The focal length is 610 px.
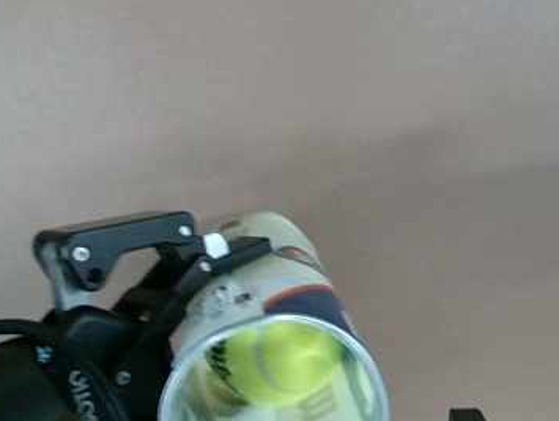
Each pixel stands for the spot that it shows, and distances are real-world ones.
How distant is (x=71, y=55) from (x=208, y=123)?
114 millimetres

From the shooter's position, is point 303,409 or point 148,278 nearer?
point 303,409

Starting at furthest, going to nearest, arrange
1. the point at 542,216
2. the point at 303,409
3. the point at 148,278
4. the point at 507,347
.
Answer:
the point at 507,347, the point at 542,216, the point at 148,278, the point at 303,409

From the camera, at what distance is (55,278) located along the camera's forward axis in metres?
0.215

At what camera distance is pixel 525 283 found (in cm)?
44.6

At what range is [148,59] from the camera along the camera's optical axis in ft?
1.476

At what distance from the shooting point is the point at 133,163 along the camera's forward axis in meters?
0.474

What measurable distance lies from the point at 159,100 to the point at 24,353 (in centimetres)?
28.4

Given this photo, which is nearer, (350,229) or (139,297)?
(139,297)

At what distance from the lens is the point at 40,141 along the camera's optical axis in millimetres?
479

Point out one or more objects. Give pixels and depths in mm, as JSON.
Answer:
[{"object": "yellow-green tennis ball", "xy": [285, 363], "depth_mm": 230}]

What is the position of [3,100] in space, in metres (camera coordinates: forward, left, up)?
(0.475, 0.211, 0.085)

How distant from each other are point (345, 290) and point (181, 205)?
14.2 cm

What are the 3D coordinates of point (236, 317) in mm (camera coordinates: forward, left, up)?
(203, 14, -35)

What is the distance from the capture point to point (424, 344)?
47.2cm

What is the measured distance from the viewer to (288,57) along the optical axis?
1.420 ft

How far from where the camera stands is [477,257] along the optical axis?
0.447 meters

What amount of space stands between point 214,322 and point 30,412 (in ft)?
0.203
